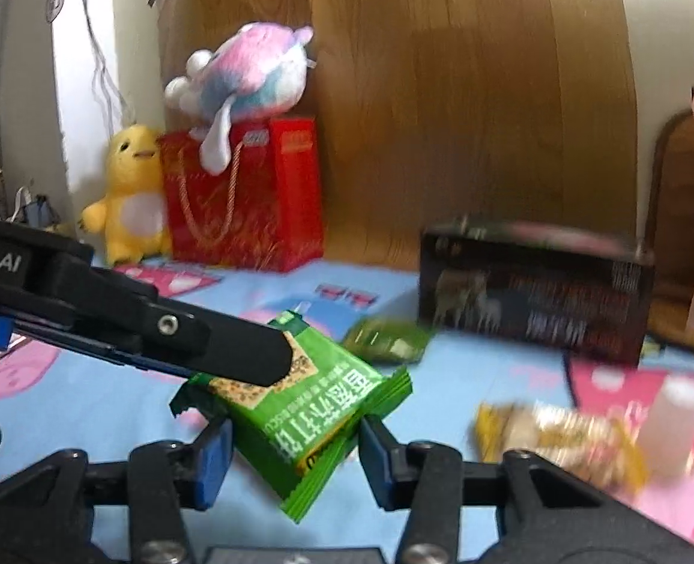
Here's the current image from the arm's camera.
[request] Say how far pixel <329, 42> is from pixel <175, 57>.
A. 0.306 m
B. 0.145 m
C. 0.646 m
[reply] A.
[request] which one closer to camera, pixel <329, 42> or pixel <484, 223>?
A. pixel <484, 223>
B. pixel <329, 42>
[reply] A.
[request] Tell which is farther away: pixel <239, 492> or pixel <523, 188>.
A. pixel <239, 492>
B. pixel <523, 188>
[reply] B.
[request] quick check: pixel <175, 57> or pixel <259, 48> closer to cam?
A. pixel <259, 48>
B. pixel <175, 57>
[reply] A.
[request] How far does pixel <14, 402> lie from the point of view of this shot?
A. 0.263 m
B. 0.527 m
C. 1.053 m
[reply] A.
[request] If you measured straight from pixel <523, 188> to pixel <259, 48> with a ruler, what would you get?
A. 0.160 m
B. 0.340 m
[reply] B.
